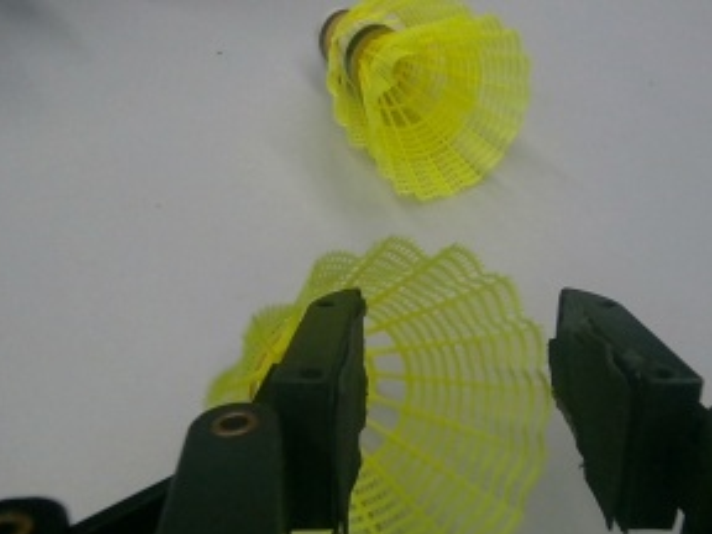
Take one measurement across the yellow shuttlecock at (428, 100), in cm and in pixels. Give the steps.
True size: about 7.4 cm
Edges: (334, 100), (527, 100)
Apparent size = 527 - 334 = 193 px
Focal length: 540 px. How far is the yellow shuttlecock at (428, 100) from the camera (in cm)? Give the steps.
Distance = focal length * true size / apparent size = 540 * 7.4 / 193 = 20.7 cm
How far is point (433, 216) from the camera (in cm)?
20.1
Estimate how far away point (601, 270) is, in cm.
19.1
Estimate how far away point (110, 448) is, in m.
0.143
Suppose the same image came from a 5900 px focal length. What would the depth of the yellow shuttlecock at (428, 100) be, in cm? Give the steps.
Distance = focal length * true size / apparent size = 5900 * 7.4 / 193 = 226.2 cm
